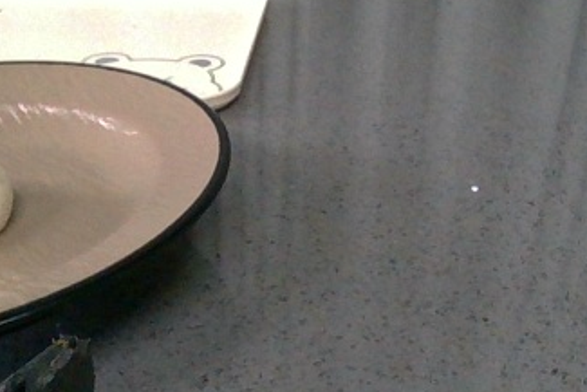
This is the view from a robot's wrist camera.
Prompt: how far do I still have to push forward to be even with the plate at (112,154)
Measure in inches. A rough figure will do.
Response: 9 inches in the pointing direction.

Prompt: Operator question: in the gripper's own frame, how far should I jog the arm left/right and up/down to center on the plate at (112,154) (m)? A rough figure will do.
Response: Shift 0.10 metres to the left and 0.08 metres down.

